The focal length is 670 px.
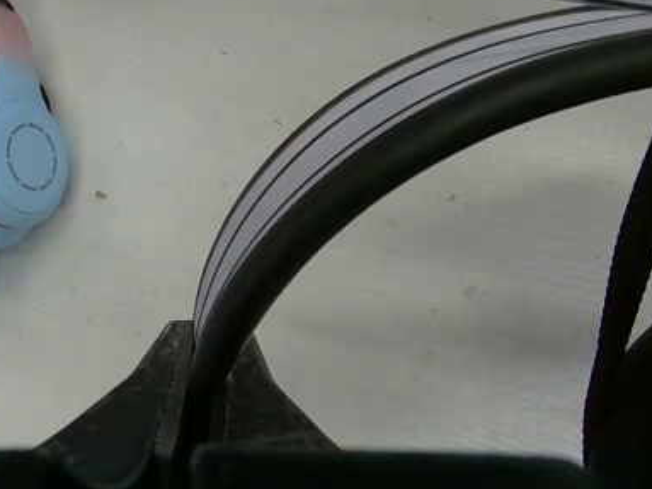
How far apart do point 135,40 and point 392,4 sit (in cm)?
13.8

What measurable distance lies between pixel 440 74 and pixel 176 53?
28.0 cm

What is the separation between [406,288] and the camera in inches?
13.09

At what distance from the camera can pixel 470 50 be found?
0.348 ft

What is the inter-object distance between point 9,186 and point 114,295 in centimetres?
8.5

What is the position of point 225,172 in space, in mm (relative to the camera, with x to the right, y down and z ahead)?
(-53, -37, 348)

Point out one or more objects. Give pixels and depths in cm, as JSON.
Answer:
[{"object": "headphones", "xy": [426, 58], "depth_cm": 11.1}, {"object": "white headband", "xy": [387, 94], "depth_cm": 10.8}]

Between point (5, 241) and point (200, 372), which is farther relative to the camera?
point (5, 241)

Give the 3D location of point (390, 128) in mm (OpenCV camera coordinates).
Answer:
(9, -16, 94)

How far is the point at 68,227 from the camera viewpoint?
36.2cm

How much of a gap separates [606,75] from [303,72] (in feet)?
0.873

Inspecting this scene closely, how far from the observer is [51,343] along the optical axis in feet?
1.186

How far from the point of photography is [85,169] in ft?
1.185

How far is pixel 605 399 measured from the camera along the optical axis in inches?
7.30

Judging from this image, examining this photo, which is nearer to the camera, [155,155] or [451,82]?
[451,82]

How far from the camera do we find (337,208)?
0.093 meters

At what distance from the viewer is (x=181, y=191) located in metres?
0.352

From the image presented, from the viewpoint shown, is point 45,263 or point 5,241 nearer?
point 5,241
